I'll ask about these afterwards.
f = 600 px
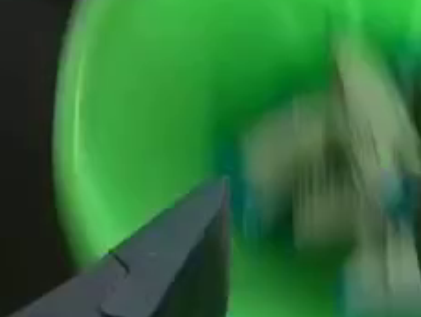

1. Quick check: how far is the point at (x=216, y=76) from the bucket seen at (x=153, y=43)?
3.7 cm
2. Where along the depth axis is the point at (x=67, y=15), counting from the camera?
33.8 cm
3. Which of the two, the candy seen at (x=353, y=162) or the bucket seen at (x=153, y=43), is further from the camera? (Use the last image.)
the candy
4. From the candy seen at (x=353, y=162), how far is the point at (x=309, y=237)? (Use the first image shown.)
3.5 cm
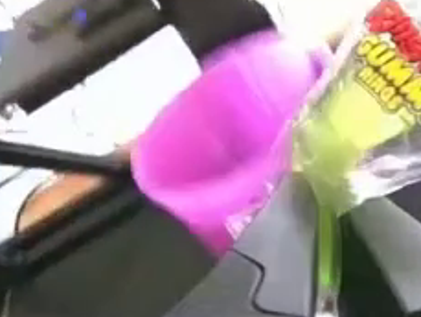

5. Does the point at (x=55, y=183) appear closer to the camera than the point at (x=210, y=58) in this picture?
no
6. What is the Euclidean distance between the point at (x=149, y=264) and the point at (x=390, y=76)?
52.0 cm
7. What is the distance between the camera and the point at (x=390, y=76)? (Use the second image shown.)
8.8 cm
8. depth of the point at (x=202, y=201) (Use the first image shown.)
9.3 cm
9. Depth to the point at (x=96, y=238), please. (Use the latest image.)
67.6 cm
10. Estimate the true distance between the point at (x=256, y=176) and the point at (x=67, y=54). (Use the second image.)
72.5 cm
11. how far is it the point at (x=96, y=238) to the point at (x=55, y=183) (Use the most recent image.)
15.7 cm
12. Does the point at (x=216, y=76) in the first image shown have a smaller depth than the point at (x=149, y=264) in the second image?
yes
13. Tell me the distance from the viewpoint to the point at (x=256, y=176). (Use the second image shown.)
38.4 cm
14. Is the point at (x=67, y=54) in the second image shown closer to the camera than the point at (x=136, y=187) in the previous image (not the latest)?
no
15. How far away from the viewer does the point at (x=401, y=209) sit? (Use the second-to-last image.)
23.5 cm
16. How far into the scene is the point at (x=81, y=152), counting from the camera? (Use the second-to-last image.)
17.8 cm
